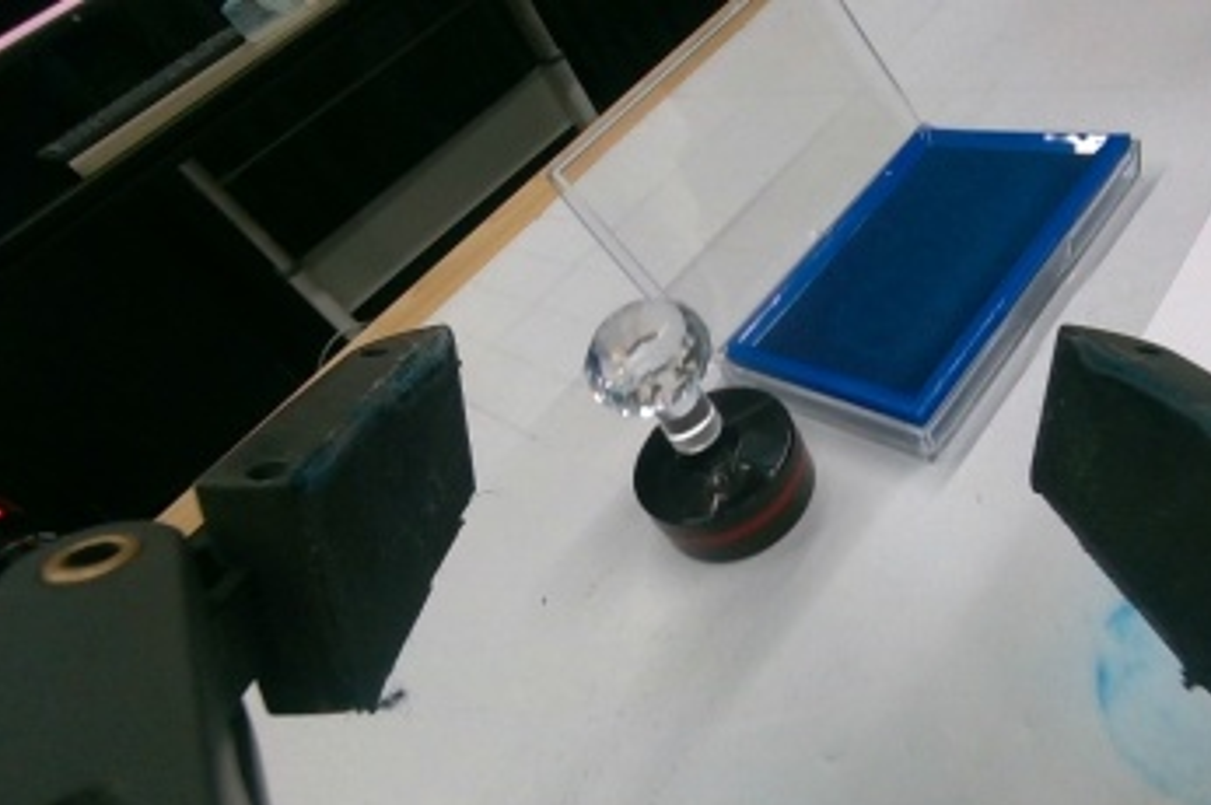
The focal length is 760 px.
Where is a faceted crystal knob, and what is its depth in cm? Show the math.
Location: (649, 344)
Edges: (591, 387), (702, 372)
Apparent span = √((702 - 591)² + (387 - 372)²) = 112 px
Real span ≈ 2.9 cm
Distance = focal length × real span / apparent span = 760 × 2.9 / 112 = 19.7 cm
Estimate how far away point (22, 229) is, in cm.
127.2
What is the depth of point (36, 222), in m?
1.203
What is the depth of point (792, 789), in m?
0.176
